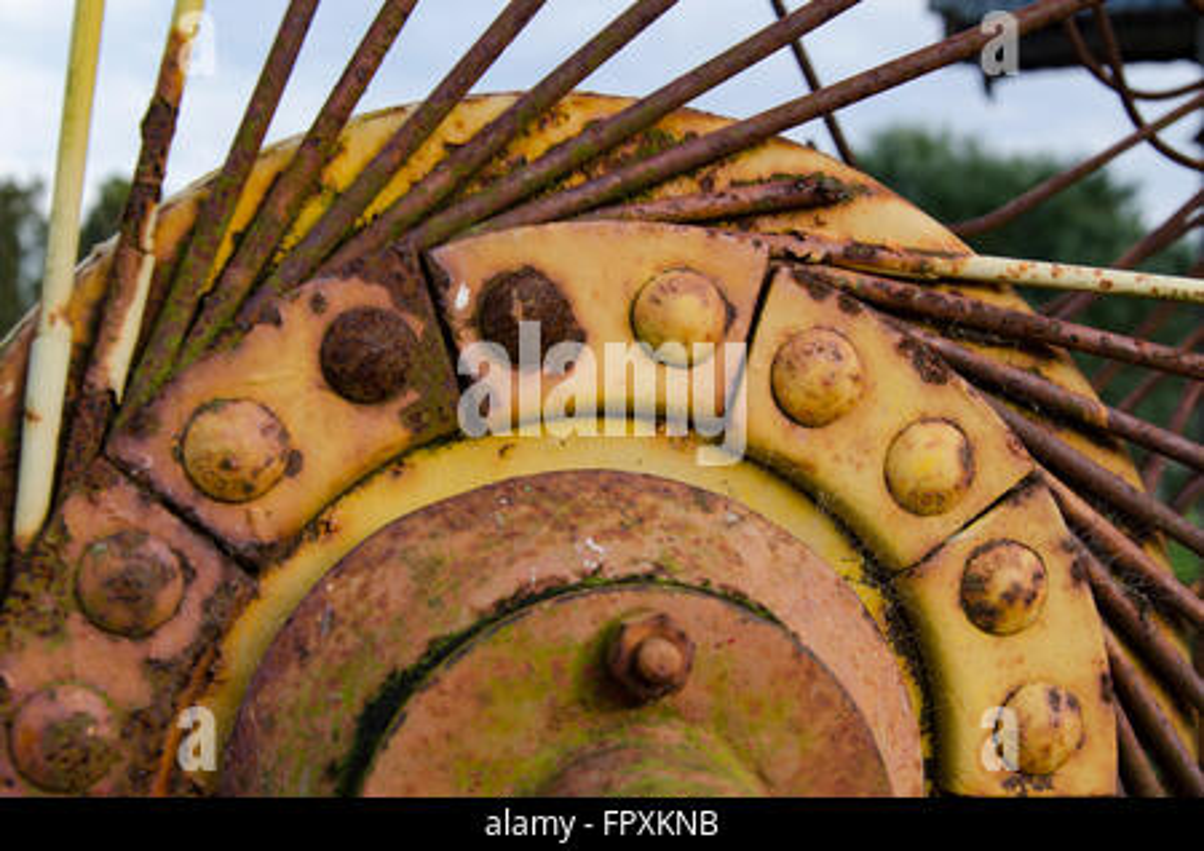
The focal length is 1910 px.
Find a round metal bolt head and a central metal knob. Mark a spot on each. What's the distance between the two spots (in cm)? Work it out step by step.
Round metal bolt head: pixel (129, 584), depth ≈ 54.8 cm
Central metal knob: pixel (651, 656), depth ≈ 50.9 cm
Difference across the image ≈ 15.0 cm
Depth difference = 54.8 - 50.9 = 3.9 cm
Total distance = √(difference across the image² + depth difference²) = √(15.0² + 3.9²) = 15.5 cm
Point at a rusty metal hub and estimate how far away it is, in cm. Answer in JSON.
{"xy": [576, 648], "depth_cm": 52.7}
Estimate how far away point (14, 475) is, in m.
0.57
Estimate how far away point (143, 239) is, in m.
0.58
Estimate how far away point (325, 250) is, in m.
0.60
